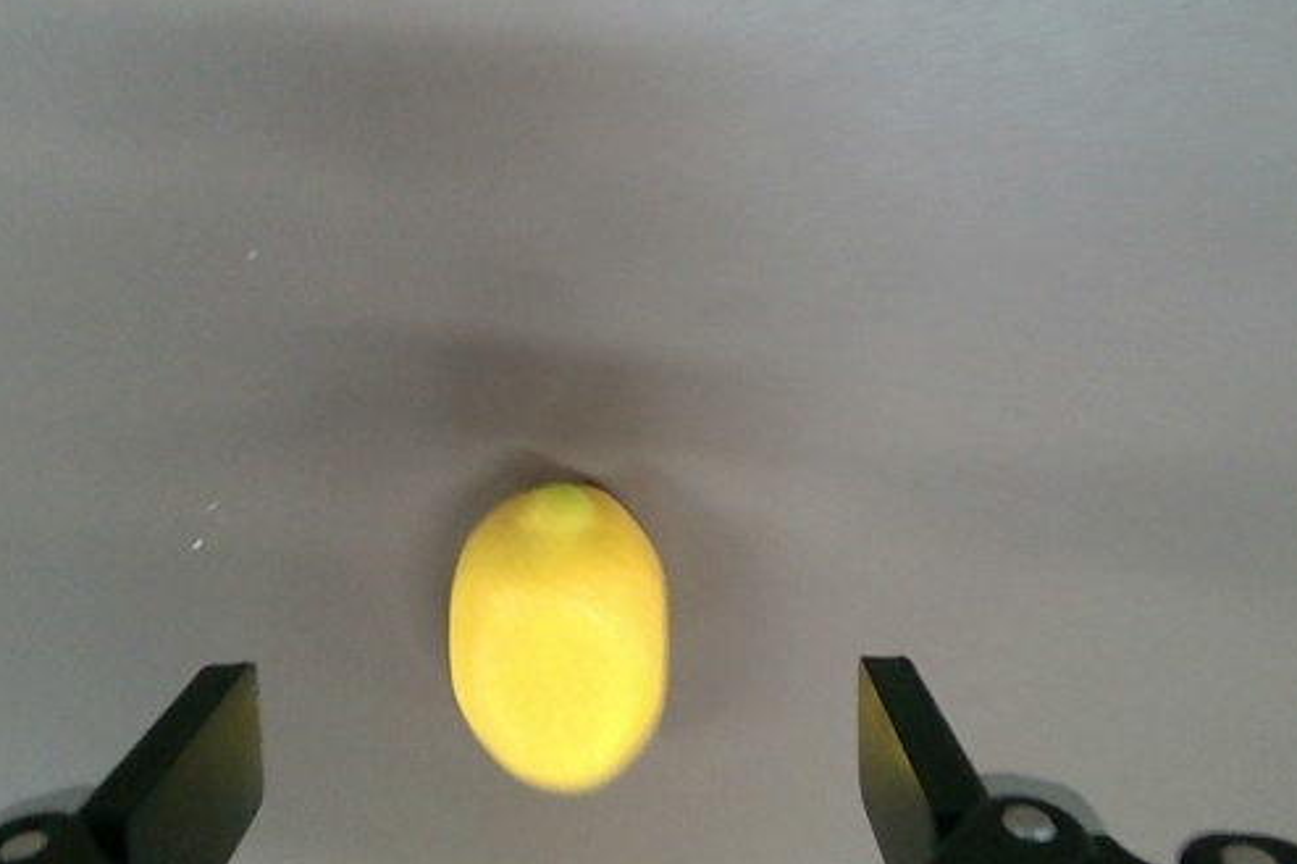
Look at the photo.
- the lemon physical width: 2 inches
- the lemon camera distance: 10 inches
